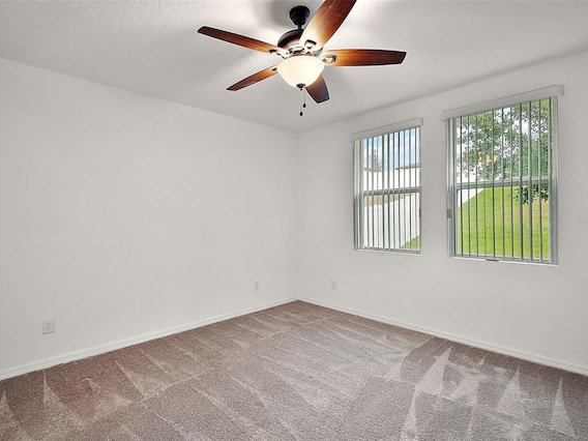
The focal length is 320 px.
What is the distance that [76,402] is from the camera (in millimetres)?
2134

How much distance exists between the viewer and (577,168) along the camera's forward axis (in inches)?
104

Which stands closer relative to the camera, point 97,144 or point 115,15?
point 115,15

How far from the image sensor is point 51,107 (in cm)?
269

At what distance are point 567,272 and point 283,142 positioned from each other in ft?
11.5

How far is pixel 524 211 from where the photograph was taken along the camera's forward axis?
2.88 meters

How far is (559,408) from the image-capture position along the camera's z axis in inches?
84.2

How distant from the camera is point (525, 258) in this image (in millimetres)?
2902

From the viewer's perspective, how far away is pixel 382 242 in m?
3.93

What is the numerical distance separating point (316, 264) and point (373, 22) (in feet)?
10.5

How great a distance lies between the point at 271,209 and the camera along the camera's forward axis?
4.52 meters

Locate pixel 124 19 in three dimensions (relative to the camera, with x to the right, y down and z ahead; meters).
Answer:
(-1.09, -1.29, 2.01)

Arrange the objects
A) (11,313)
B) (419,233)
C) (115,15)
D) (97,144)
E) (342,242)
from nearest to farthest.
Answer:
(115,15) → (11,313) → (97,144) → (419,233) → (342,242)

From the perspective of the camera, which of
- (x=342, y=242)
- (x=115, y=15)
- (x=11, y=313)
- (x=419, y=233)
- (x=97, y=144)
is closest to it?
(x=115, y=15)

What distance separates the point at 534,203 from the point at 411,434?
7.17 ft

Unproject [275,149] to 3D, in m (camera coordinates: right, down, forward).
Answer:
(-0.27, -1.02, 4.59)

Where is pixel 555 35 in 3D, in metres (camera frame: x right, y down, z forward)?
(1.86, -1.31, 2.34)

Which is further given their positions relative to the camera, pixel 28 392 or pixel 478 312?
pixel 478 312

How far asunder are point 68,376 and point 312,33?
3.06 m

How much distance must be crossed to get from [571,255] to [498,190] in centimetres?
75

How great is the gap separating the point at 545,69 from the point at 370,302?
112 inches

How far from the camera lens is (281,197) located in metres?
4.66
